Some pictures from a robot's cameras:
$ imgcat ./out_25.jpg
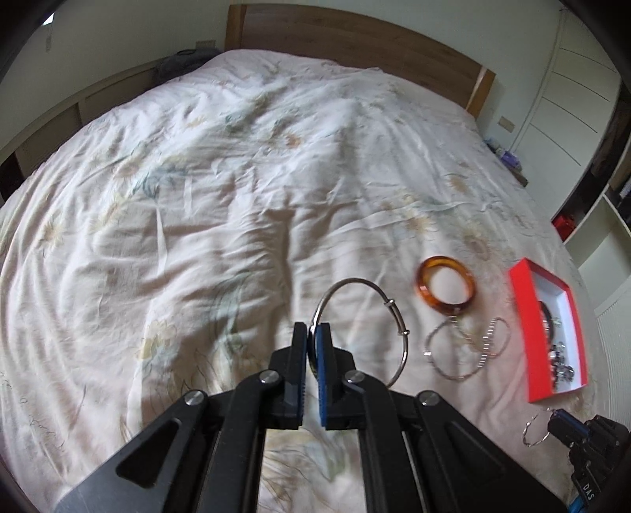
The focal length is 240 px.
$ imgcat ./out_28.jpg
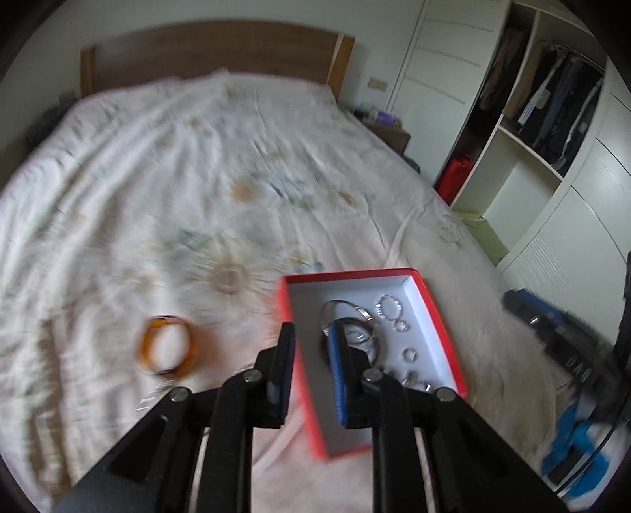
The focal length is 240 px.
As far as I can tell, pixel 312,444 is 20.1cm from the camera.
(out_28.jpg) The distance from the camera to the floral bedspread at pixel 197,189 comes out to 40.6cm.
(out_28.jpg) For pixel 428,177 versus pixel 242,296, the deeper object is pixel 428,177.
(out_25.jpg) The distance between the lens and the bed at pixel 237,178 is 28.4cm.
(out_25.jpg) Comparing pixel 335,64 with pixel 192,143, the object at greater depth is pixel 335,64.
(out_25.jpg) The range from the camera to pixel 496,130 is 129.0cm.
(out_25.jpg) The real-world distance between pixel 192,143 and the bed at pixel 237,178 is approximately 11.8cm.
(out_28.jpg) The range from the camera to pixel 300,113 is 87.3cm.
